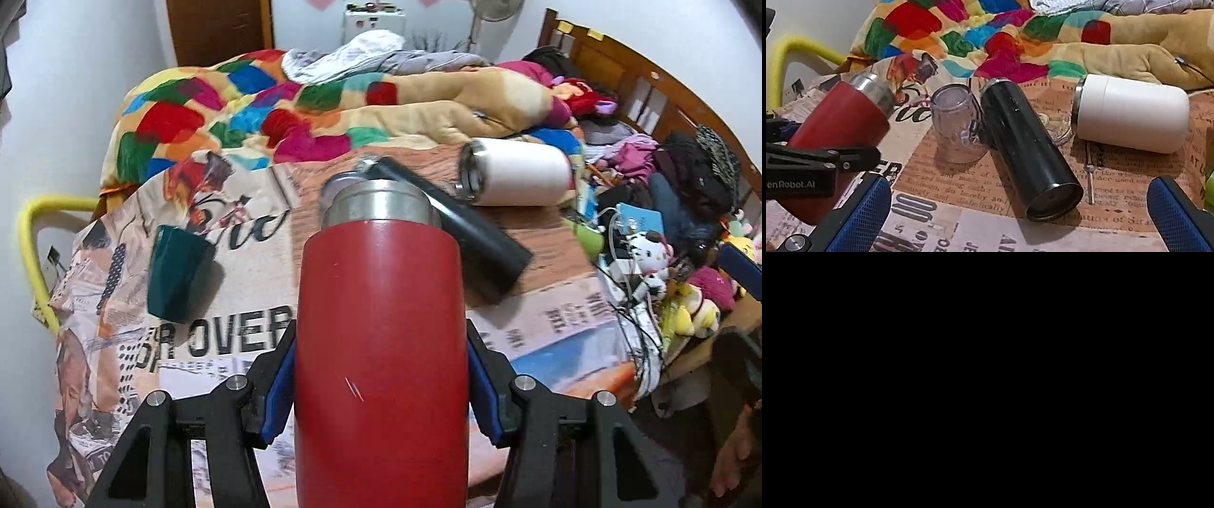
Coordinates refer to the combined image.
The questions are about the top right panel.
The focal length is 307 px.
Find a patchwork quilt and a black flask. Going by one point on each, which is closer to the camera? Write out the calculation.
Patchwork quilt: pixel (1005, 29), depth ~ 87.8 cm
Black flask: pixel (1030, 152), depth ~ 31.7 cm
Compare the depths: 31.7 < 87.8
Answer: black flask
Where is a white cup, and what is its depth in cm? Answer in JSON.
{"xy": [1132, 118], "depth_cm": 33.0}
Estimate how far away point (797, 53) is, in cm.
126.1
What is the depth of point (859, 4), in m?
1.71
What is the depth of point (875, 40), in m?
0.85
